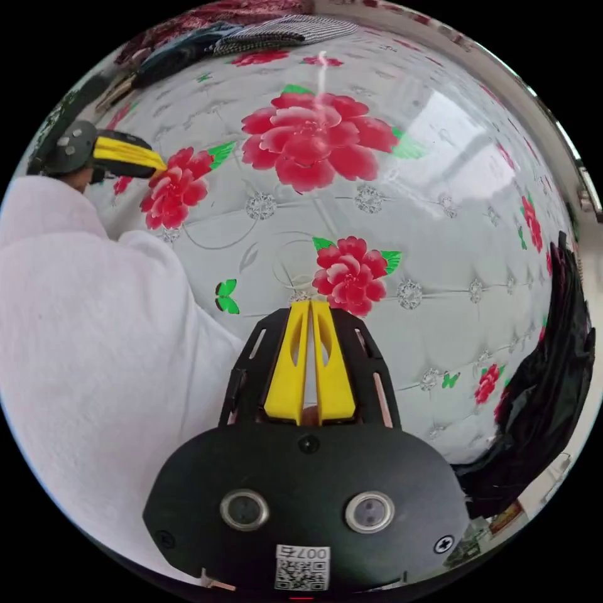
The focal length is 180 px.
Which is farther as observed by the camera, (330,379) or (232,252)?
(232,252)

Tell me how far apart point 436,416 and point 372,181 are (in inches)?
11.97

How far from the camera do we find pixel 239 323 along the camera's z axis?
176 millimetres

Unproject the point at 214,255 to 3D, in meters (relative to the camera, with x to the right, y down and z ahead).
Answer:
(-0.093, -0.057, 0.168)

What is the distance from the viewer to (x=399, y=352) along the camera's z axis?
0.167 metres

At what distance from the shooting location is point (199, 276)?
172 mm

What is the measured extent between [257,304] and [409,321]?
0.515 feet

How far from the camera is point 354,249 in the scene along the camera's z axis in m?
0.161

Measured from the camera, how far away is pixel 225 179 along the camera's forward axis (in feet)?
0.516

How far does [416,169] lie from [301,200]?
0.140m

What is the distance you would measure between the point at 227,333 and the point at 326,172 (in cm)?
20.2

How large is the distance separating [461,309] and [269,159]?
278 millimetres

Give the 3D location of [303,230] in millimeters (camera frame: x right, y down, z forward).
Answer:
(0, -77, 163)

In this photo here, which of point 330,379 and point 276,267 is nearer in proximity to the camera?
point 330,379

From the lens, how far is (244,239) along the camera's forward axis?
16.5 centimetres

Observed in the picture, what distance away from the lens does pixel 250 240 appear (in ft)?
0.541

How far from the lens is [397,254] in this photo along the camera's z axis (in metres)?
0.158

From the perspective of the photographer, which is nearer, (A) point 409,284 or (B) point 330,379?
(B) point 330,379

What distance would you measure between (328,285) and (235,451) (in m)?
0.149

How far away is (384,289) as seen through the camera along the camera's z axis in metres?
0.163

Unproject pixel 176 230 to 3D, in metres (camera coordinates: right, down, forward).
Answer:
(-0.151, -0.093, 0.166)
